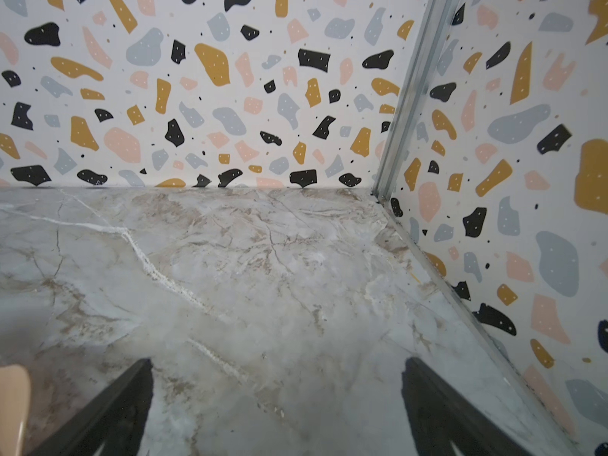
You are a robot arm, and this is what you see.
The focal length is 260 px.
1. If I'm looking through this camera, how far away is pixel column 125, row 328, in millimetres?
The range from the camera to pixel column 125, row 328 is 235 mm.
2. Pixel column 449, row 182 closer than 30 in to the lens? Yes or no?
yes
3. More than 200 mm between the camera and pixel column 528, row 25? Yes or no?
yes
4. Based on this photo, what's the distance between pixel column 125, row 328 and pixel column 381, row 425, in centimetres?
Pixel column 125, row 328 and pixel column 381, row 425 are 24.3 cm apart.
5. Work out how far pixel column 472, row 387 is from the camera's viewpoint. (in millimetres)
The estimated depth of pixel column 472, row 387 from the camera is 250 mm.
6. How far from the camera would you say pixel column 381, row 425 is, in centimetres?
The range from the camera to pixel column 381, row 425 is 21.3 cm.
